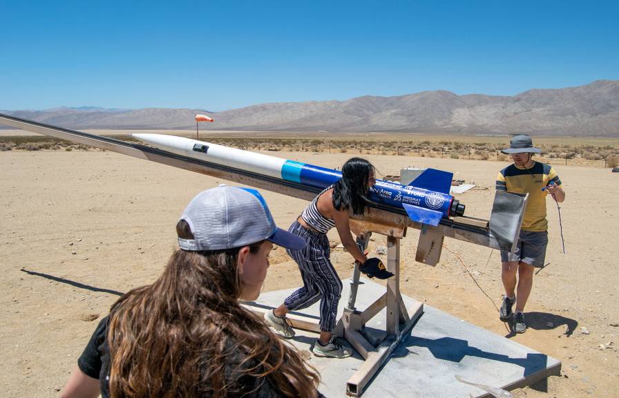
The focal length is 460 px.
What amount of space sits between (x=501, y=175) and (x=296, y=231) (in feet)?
7.59

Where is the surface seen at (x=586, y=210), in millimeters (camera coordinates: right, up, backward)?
(6427, -265, -10781)

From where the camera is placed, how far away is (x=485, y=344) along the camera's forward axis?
4.28 meters

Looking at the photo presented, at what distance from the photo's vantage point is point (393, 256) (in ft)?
13.1

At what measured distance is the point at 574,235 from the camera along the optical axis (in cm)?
857

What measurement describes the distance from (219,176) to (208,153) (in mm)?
327

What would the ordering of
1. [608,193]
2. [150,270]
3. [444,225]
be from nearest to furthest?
[444,225]
[150,270]
[608,193]

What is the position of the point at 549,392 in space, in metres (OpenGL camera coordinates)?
(1.98, -1.60, -3.82)

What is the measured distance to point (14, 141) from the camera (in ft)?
129

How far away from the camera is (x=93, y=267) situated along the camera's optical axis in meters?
6.58

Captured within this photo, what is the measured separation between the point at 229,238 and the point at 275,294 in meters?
4.21

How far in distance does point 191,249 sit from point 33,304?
16.4 ft

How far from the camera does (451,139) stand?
75812 millimetres

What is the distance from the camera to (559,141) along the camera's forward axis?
7181 cm

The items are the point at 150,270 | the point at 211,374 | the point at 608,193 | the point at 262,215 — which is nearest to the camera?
the point at 211,374

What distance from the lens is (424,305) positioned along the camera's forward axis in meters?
5.21

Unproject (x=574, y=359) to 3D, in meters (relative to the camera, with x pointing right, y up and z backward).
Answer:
(2.51, -1.52, -4.40)

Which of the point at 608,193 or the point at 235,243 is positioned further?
the point at 608,193

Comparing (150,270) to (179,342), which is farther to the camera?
(150,270)

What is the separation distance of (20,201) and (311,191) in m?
8.97

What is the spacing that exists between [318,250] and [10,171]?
15943 mm

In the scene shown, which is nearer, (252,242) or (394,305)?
(252,242)

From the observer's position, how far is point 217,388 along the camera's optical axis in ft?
3.94
